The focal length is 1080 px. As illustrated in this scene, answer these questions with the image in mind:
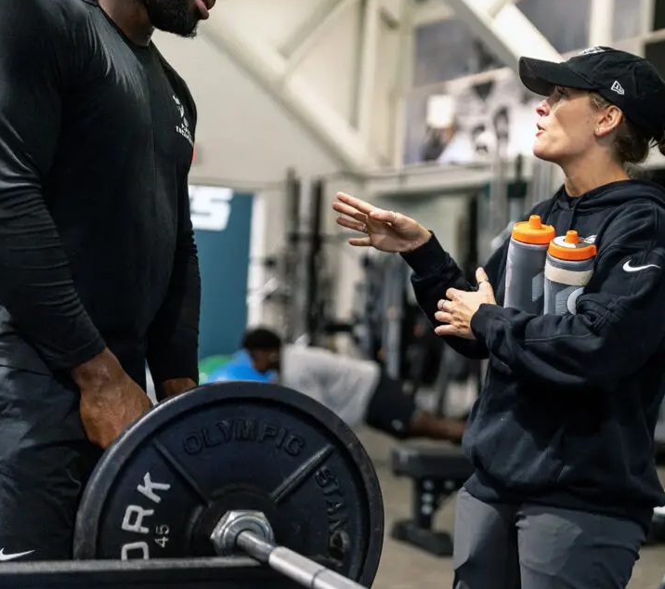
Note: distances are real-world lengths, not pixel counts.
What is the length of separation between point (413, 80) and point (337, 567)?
29.5 ft

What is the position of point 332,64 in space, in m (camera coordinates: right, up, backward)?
(0.00, 2.10, -9.86)

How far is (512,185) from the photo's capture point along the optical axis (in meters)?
7.18

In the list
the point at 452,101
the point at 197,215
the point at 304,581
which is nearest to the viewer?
the point at 304,581

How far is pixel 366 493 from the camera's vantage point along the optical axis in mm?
1360

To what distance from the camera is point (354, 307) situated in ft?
29.7

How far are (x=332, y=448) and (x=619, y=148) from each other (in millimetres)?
673

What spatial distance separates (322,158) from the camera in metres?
9.77

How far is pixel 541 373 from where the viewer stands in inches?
59.0

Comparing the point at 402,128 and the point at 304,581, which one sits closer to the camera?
the point at 304,581

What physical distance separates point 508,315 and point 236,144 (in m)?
7.72

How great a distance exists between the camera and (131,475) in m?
1.23

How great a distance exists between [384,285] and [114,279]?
23.4ft

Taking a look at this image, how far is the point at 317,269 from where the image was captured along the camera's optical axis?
9.05 metres

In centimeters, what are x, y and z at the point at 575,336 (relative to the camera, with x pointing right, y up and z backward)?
(33, -6, -147)

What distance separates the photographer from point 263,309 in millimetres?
9482

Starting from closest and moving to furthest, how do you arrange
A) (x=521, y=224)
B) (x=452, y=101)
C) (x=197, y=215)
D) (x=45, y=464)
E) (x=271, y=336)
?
(x=45, y=464)
(x=521, y=224)
(x=271, y=336)
(x=197, y=215)
(x=452, y=101)

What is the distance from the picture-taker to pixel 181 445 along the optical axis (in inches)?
49.3

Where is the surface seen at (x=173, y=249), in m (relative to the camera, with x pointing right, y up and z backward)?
(-0.23, 0.07, -1.56)

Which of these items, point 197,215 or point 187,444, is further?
point 197,215

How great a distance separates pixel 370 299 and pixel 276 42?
248cm

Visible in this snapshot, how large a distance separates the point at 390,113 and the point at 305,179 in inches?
44.2

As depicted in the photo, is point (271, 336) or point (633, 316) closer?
point (633, 316)
